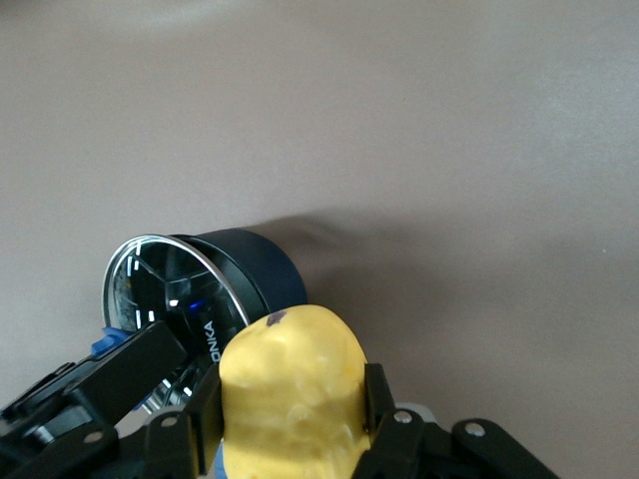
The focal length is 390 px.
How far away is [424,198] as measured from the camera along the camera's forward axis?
322mm

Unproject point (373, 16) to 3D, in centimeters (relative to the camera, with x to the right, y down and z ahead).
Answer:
(4.3, -18.5, 31.5)

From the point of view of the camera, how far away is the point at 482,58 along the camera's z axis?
0.29 metres

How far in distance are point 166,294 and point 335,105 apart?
0.22 m

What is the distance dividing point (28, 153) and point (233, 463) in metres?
0.54

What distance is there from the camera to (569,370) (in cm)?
30.1

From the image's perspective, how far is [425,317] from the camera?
33.6 centimetres

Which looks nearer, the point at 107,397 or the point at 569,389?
the point at 107,397

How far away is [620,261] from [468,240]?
0.345 ft

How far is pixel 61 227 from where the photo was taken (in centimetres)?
49.0

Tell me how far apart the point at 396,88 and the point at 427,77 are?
2.5cm

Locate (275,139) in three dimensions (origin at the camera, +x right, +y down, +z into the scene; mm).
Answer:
(-44, -96, 363)

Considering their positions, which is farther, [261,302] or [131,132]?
[131,132]

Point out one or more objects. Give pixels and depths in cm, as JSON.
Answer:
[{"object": "potato", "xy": [295, 399], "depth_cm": 12.6}]

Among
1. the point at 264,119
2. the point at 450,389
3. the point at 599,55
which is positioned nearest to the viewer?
the point at 599,55

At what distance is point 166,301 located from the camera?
0.34m

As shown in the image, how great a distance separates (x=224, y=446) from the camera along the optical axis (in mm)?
137

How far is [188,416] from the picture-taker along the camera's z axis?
0.12m
